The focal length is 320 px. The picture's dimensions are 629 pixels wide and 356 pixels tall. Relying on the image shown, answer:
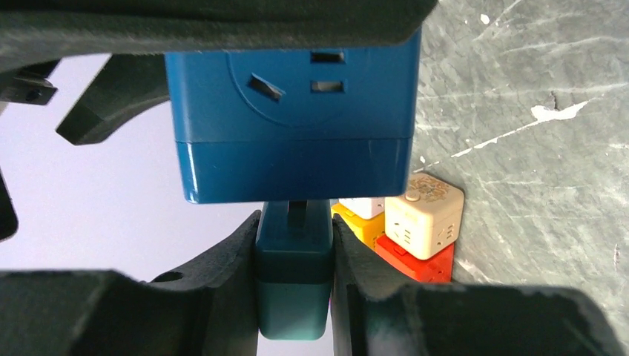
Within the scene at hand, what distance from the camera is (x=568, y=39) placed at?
0.20 m

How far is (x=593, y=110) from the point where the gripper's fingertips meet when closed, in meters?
0.20

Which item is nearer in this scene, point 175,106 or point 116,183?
point 175,106

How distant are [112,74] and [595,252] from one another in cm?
31.0

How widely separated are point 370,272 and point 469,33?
9.54 inches

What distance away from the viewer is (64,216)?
58.3 centimetres

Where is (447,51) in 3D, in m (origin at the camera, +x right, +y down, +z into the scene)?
(0.113, -0.109, 0.269)

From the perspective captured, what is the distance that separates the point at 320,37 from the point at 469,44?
238mm

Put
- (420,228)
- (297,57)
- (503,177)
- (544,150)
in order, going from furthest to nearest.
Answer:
(420,228)
(503,177)
(544,150)
(297,57)

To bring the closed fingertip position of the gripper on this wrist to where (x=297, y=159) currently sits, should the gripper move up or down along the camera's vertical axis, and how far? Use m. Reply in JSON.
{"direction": "up", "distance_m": 0.022}

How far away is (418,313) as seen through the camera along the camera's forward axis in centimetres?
3.4

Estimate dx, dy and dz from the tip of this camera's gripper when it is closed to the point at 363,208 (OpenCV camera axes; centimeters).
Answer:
(6.3, 1.5, 21.7)

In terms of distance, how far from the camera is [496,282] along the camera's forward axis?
30.8 cm

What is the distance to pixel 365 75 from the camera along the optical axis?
74mm

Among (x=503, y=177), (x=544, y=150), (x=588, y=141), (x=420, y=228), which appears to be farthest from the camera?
(x=420, y=228)

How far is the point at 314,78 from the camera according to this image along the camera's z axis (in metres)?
0.07

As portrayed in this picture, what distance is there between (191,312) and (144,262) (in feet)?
2.16

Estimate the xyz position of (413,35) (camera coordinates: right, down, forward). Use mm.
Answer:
(23, -33, 73)

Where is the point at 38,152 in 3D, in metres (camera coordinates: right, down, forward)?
(-0.511, -0.051, 0.589)

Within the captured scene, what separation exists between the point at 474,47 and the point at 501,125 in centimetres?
6.5

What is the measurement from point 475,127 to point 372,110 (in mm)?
232

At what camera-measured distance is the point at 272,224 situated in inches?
4.37

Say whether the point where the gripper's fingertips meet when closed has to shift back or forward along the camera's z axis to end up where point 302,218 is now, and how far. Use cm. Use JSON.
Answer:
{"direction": "back", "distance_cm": 3.3}

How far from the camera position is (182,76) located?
71mm

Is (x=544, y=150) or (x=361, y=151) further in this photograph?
(x=544, y=150)

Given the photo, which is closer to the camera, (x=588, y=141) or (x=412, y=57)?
(x=412, y=57)

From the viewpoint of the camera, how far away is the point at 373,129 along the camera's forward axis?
79mm
